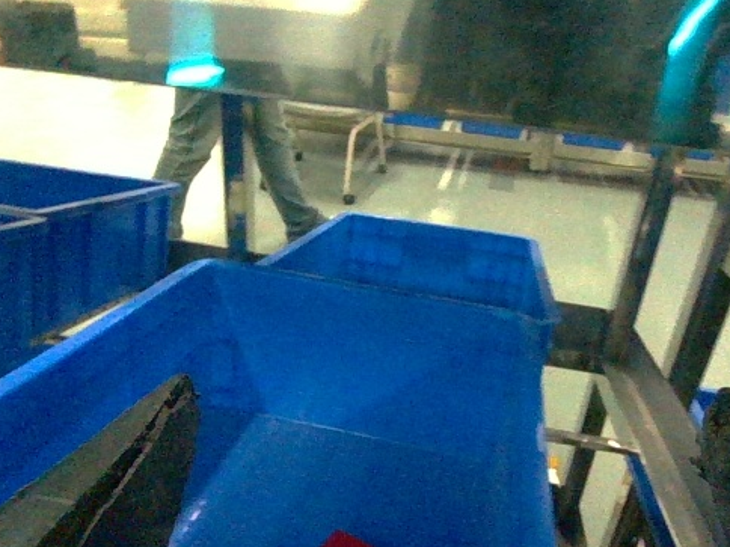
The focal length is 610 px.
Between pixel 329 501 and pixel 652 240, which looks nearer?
pixel 329 501

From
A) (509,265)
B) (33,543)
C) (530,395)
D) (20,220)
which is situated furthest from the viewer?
(509,265)

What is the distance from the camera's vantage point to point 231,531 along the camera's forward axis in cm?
49.6

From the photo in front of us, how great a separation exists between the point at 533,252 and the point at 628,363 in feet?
0.778

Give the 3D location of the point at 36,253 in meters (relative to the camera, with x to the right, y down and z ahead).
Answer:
(-0.408, -0.025, 0.772)

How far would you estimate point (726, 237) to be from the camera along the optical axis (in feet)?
2.726

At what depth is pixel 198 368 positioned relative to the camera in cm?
60.4

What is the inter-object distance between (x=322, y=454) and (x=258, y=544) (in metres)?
0.119

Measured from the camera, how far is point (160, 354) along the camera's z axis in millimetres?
531

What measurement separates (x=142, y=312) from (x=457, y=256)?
2.010ft

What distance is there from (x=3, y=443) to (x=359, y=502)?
0.287m

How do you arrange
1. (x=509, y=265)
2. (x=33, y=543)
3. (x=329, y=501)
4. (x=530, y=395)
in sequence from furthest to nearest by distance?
(x=509, y=265) > (x=329, y=501) > (x=530, y=395) > (x=33, y=543)

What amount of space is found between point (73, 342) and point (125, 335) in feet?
0.174

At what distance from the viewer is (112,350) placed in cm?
45.6

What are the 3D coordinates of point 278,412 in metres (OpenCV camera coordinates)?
(-0.089, 0.145, 0.636)

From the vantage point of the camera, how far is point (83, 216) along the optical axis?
867mm

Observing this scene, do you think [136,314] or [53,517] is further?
[136,314]

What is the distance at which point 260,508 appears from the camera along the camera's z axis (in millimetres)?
521

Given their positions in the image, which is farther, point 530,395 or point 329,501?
point 329,501

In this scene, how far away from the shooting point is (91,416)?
0.444 m

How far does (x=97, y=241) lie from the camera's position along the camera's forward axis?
35.97 inches

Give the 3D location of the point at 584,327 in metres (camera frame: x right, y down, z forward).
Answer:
(0.368, 0.092, 0.996)
